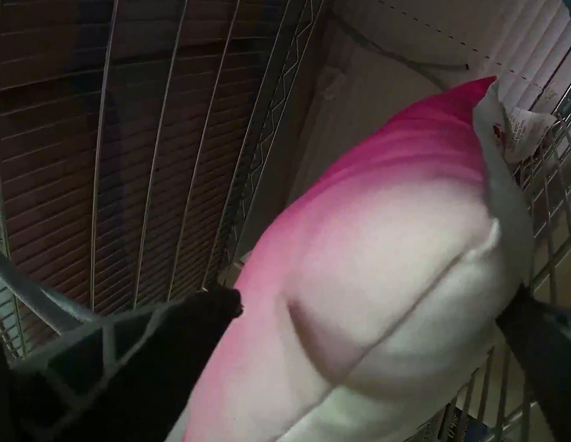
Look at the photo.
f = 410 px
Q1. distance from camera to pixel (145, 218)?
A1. 0.530m.

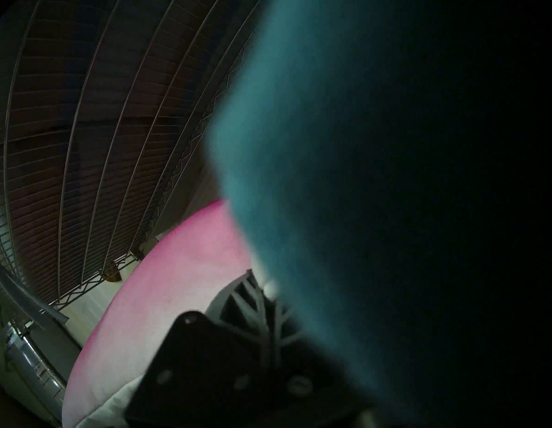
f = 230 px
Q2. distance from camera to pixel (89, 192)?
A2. 0.391m.

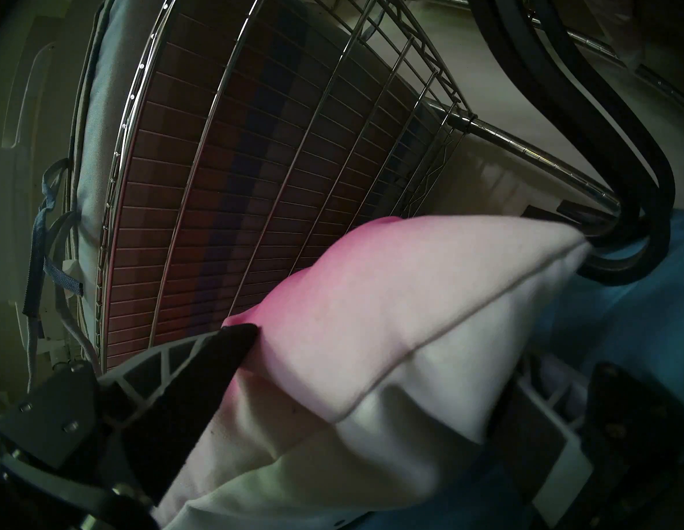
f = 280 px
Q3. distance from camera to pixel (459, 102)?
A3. 0.430m.

